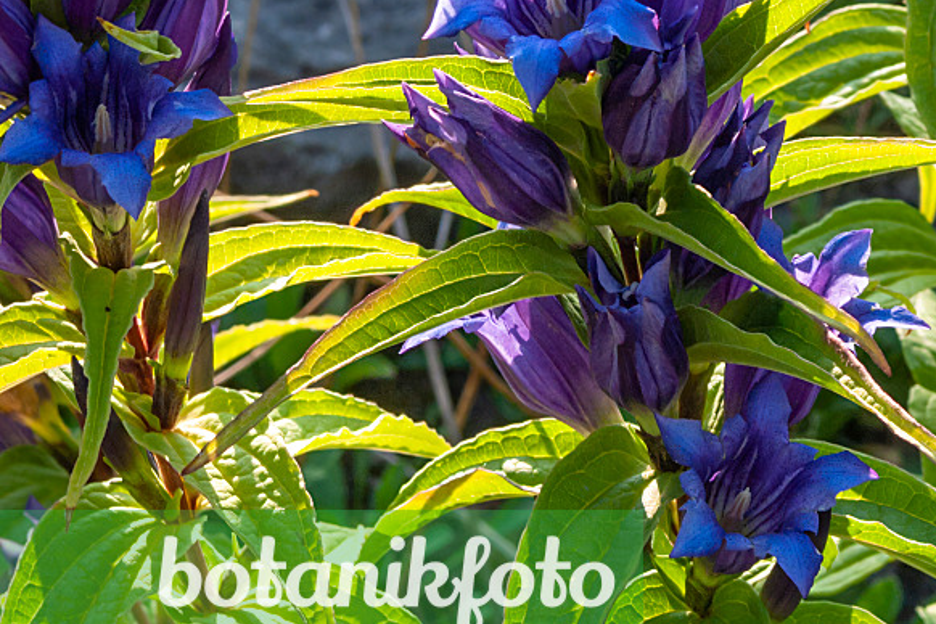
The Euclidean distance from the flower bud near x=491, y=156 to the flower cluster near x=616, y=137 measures 23 mm.
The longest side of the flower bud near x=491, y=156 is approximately 38 mm.
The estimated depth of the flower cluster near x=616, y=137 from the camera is 432 mm.
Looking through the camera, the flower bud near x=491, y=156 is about 431 mm away.
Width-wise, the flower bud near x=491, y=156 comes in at 17 mm.
